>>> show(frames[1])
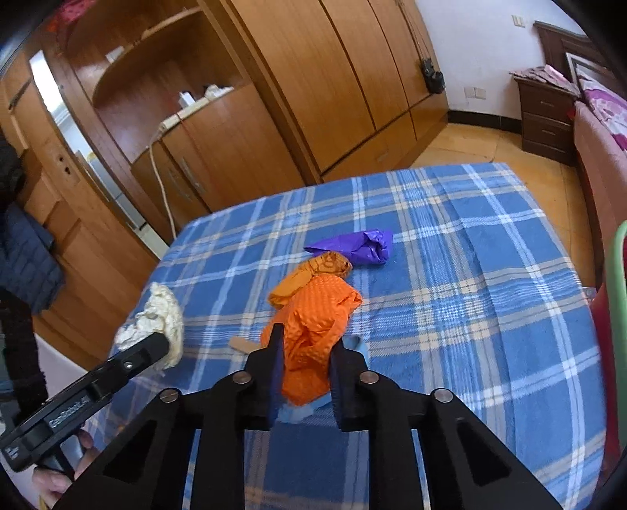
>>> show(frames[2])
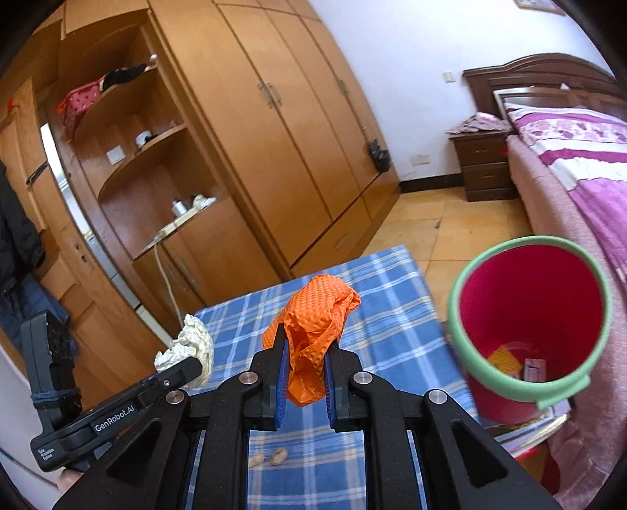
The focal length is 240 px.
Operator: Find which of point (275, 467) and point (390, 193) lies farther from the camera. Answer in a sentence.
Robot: Comparing point (390, 193) and point (275, 467), the more distant object is point (390, 193).
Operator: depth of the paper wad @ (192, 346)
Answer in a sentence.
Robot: In camera coordinates, the paper wad @ (192, 346) has a depth of 0.188 m.
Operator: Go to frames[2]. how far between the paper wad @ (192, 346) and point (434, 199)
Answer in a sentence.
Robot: The straight-line distance between the paper wad @ (192, 346) and point (434, 199) is 2.075 m.
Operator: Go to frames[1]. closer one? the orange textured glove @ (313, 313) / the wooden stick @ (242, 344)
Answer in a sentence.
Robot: The orange textured glove @ (313, 313) and the wooden stick @ (242, 344) differ in depth, and the closer of them is the orange textured glove.
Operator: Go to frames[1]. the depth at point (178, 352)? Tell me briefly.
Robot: From the lens, point (178, 352) is about 0.157 m away.
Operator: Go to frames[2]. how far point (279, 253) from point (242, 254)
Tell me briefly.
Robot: Point (279, 253) and point (242, 254) sit about 0.163 m from each other.
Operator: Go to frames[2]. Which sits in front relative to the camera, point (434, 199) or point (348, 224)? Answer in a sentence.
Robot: Between point (434, 199) and point (348, 224), the one closer to the camera is point (348, 224).
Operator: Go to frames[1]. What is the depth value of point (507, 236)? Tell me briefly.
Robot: The depth of point (507, 236) is 0.160 m.
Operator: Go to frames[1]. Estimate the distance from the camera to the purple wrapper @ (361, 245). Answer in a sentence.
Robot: The camera is separated from the purple wrapper @ (361, 245) by 0.193 m.
